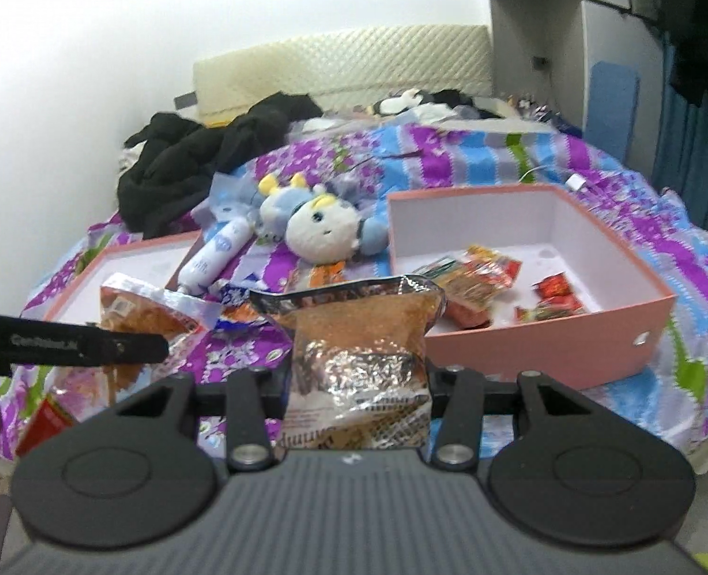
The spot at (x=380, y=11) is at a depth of 159.1 centimeters.
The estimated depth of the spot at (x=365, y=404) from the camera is 9.5 centimeters.
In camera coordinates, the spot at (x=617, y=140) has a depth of 128.4 centimeters.
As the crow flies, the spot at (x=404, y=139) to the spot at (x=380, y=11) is 147.2 centimeters.
